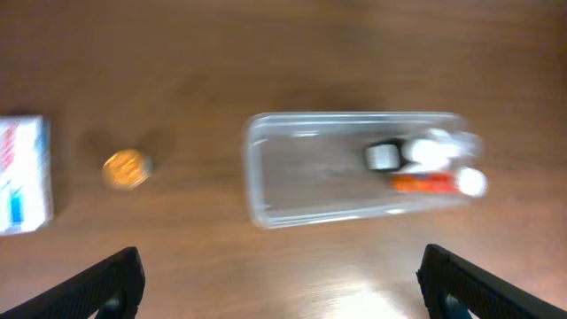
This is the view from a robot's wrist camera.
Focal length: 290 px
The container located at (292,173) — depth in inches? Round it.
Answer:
17 inches
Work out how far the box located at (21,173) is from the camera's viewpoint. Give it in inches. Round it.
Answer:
12 inches
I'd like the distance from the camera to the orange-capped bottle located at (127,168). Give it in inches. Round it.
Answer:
13 inches
